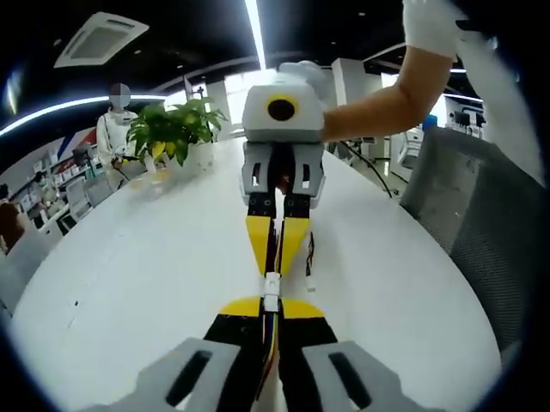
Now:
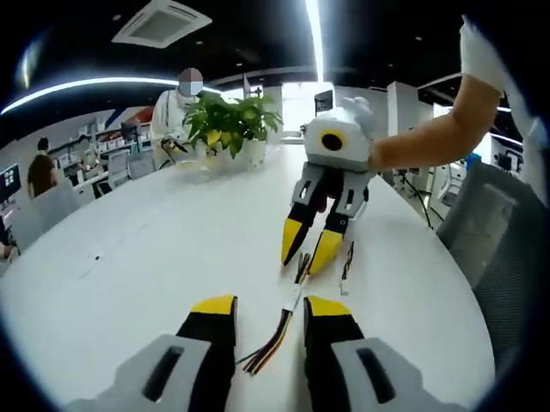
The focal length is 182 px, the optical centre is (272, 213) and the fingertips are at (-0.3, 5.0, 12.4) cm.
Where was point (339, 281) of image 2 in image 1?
[304, 277]
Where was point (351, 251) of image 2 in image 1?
[311, 242]
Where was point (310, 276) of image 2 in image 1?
[281, 275]
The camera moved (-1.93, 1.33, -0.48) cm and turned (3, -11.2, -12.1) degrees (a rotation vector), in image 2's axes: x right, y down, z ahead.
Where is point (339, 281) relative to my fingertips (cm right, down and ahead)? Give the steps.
In image 1: (304, 277)
Lens distortion: too large to triangulate
Depth: about 18.1 cm
Right of the camera: about 7.3 cm
Down from the camera: about 7.5 cm
From the fingertips = (right, down, depth) - fingertips = (7.3, 7.5, 18.1) - (-0.3, 5.0, 12.4) = (7.6, 2.5, 5.7) cm
Between the fingers? no
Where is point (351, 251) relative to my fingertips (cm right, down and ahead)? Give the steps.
In image 1: (311, 242)
Lens distortion: too large to triangulate
Depth: about 22.6 cm
Right of the camera: about 10.5 cm
Down from the camera: about 5.1 cm
From the fingertips = (right, down, depth) - fingertips = (10.5, 5.1, 22.6) - (-0.3, 5.0, 12.4) = (10.8, 0.1, 10.2) cm
Between the fingers? no
